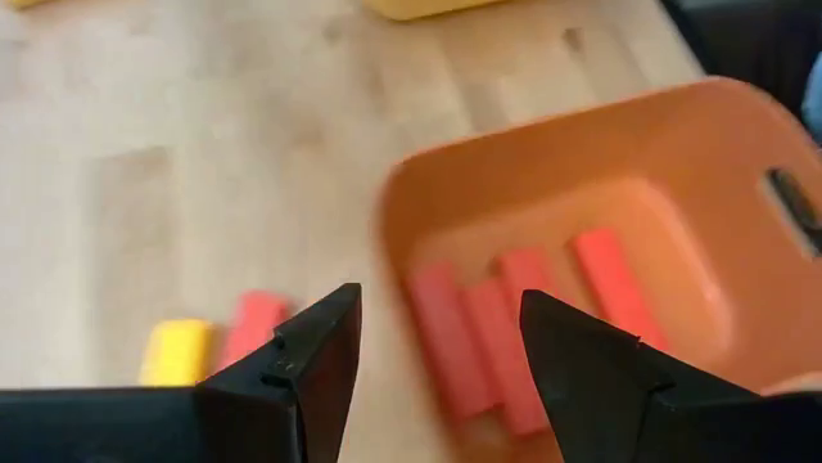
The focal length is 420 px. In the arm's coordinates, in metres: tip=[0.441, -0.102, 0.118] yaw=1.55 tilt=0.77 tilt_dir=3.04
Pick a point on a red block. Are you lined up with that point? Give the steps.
Red block: pixel (450, 342)
Going straight down, the gripper lands at: (418, 361)
Gap right in the image ~ 0.014 m
Gap up in the image ~ 0.008 m
Image right, in the arm's axes = (cos(yaw), sin(yaw)) = (cos(1.55), sin(1.55)) = (0.021, 1.000)
Image up, in the arm's axes = (-sin(yaw), cos(yaw)) = (-1.000, 0.021)
Move = gap right * image right + gap up * image up = 0.014 * (0.021, 1.000) + 0.008 * (-1.000, 0.021) = (-0.008, 0.014) m
Goal = tip + move = (0.441, -0.102) + (-0.008, 0.014) = (0.433, -0.088) m
Length of the move = sqrt((-0.008)**2 + 0.014**2) = 0.016 m
Lined up (within 0.02 m)? 0.016 < 0.02, so yes
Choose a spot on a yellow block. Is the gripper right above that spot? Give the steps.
Yellow block: pixel (175, 360)
Going straight down, the gripper lands at: (418, 361)
Gap right in the image ~ -0.116 m
Gap up in the image ~ -0.002 m
Image right, in the arm's axes = (cos(yaw), sin(yaw)) = (cos(1.55), sin(1.55)) = (0.021, 1.000)
Image up, in the arm's axes = (-sin(yaw), cos(yaw)) = (-1.000, 0.021)
Move = gap right * image right + gap up * image up = -0.116 * (0.021, 1.000) + (-0.002) * (-1.000, 0.021) = (0.000, -0.116) m
Goal = tip + move = (0.441, -0.102) + (0.000, -0.116) = (0.441, -0.218) m
Length of the move = sqrt(0.000**2 + (-0.116)**2) = 0.116 m
Lined up (within 0.02 m)? 0.116 >= 0.02, so no
